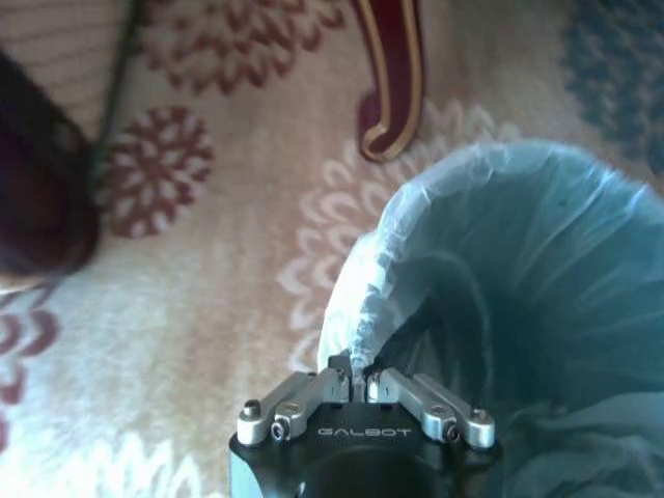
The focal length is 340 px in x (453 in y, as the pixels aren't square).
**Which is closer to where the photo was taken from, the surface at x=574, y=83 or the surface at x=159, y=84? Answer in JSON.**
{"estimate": "surface at x=574, y=83"}

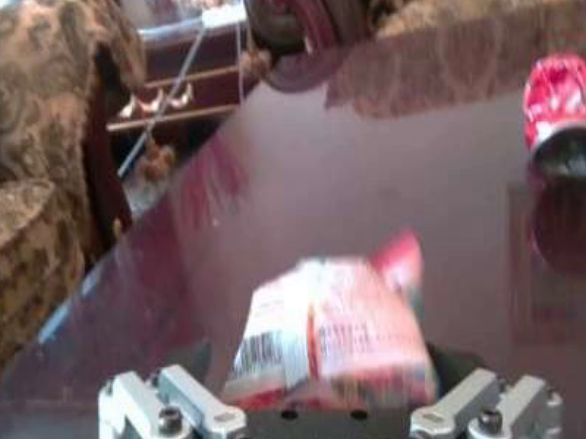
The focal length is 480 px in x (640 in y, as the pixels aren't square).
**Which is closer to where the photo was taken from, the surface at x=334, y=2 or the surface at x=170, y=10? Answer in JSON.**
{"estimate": "surface at x=334, y=2"}

